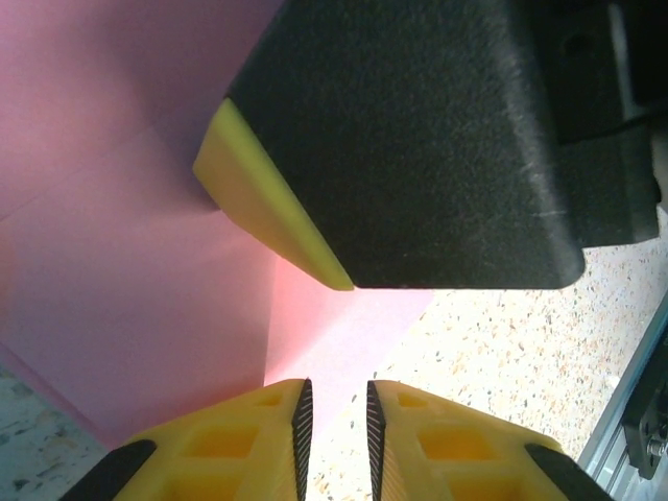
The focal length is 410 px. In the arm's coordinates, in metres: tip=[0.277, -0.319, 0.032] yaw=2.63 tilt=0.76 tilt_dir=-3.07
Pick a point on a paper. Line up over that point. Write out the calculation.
Paper: at (125, 271)
Where the gripper would land: (292, 371)
Offset right in the image ≈ -0.040 m
Offset up in the image ≈ 0.030 m
Image right, in the arm's axes = (cos(yaw), sin(yaw)) = (cos(2.63), sin(2.63)) = (-0.872, 0.490)
Image up, in the arm's axes = (-sin(yaw), cos(yaw)) = (-0.490, -0.872)
Move = offset right × image right + offset up × image up = -0.040 × (-0.872, 0.490) + 0.030 × (-0.490, -0.872) = (0.020, -0.046) m
New position = tip + move = (0.277, -0.319) + (0.020, -0.046) = (0.297, -0.365) m
Distance to move = √(0.020² + (-0.046)²) = 0.050 m
Lined up already (within 0.02 m)? 0.050 ≥ 0.02, so no
